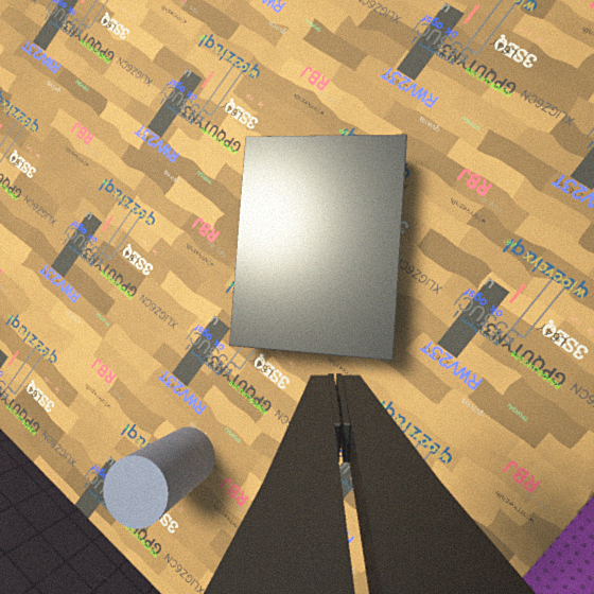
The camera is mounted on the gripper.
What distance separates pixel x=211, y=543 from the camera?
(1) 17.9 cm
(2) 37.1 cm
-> 2
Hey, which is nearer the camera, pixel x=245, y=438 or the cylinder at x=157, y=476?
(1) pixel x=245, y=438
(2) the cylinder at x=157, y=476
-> 2
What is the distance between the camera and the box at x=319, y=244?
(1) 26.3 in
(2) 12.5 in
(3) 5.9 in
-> 2
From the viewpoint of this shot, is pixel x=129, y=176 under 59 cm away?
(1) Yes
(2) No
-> 1
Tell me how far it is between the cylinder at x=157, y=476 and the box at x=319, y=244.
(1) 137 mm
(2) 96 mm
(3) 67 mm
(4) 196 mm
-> 4
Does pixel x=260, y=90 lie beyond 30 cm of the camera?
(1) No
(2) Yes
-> 2
